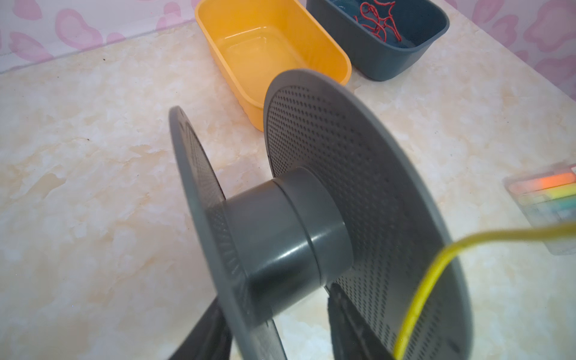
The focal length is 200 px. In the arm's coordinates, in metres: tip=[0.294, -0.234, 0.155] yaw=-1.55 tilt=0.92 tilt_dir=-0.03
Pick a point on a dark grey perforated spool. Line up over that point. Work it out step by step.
Dark grey perforated spool: pixel (319, 110)
Spot straight below the gripper: (269, 289)
Error right in the picture ≈ 0.015 m
Error up in the picture ≈ 0.072 m
Picture right, in the arm's axes = (cos(yaw), sin(yaw)) = (cos(-1.55), sin(-1.55)) = (0.021, -1.000)
Picture up, in the arm's axes = (-sin(yaw), cos(yaw)) = (1.000, 0.021)
Move = error right · picture right + error up · picture up = 0.015 · (0.021, -1.000) + 0.072 · (1.000, 0.021) = (0.072, -0.013) m
New position = tip + move = (0.294, -0.234) + (0.072, -0.013) = (0.366, -0.247) m
Length of the move = √(0.072² + (-0.013)²) = 0.073 m
Lined up before moving (within 0.02 m)? 0.073 ≥ 0.02, so no
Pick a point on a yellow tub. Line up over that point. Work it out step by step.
Yellow tub: pixel (267, 38)
Spot straight below the gripper: (269, 289)
Error right in the picture ≈ -0.012 m
Error up in the picture ≈ 0.398 m
Picture right, in the arm's axes = (cos(yaw), sin(yaw)) = (cos(-1.55), sin(-1.55)) = (0.021, -1.000)
Picture up, in the arm's axes = (-sin(yaw), cos(yaw)) = (1.000, 0.021)
Move = error right · picture right + error up · picture up = -0.012 · (0.021, -1.000) + 0.398 · (1.000, 0.021) = (0.398, 0.020) m
New position = tip + move = (0.294, -0.234) + (0.398, 0.020) = (0.692, -0.214) m
Length of the move = √(0.398² + 0.020²) = 0.399 m
Lined up before moving (within 0.02 m)? 0.399 ≥ 0.02, so no
